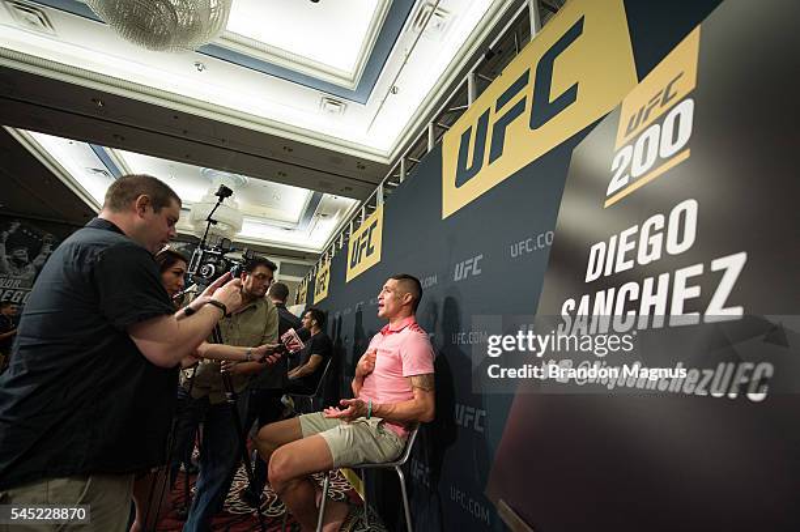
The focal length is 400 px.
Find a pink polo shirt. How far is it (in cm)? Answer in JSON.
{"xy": [398, 365], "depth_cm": 193.7}
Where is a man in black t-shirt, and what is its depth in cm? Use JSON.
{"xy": [311, 354], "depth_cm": 369.4}
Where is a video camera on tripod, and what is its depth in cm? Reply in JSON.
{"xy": [216, 252], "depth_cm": 214.2}
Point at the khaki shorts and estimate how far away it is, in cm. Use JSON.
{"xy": [354, 439], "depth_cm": 174.2}
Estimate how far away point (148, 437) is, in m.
1.226
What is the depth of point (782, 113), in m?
0.858
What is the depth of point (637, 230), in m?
1.101
